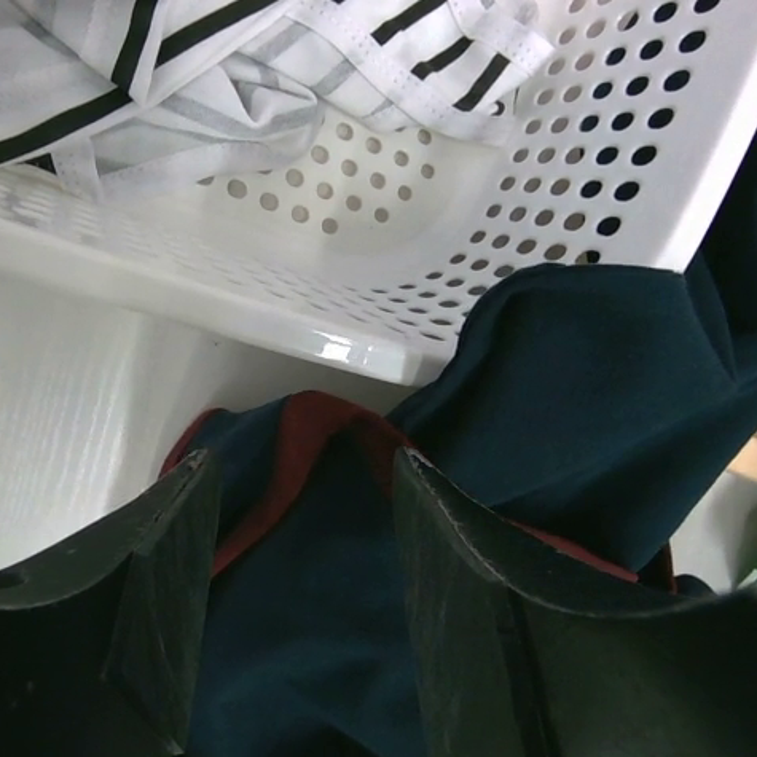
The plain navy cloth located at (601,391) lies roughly 7 cm from the fingertips.
